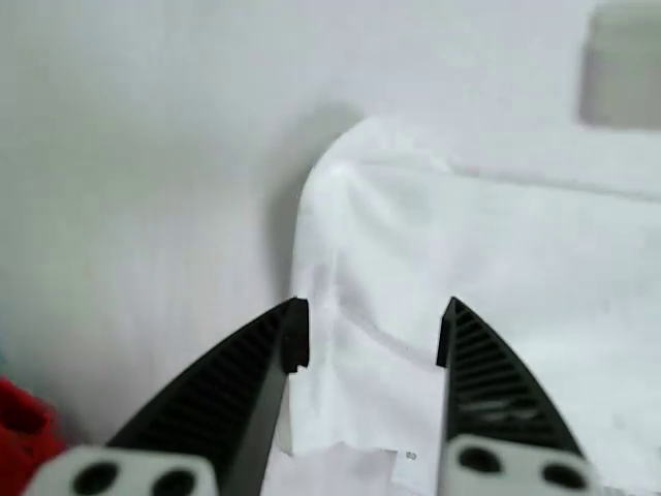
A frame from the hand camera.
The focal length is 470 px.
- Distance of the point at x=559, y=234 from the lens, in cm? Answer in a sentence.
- The camera sees the point at x=559, y=234 at a depth of 21.1 cm.
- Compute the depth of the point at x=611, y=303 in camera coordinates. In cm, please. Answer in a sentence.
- The camera sees the point at x=611, y=303 at a depth of 21.5 cm.
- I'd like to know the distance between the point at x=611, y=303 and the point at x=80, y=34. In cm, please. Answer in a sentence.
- In the real scene, the point at x=611, y=303 and the point at x=80, y=34 are separated by 26.4 cm, point to point.
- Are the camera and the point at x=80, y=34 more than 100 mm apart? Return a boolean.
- true
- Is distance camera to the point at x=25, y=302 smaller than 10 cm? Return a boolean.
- false
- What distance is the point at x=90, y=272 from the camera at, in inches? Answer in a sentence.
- Seen from the camera, the point at x=90, y=272 lies at a depth of 8.4 in.
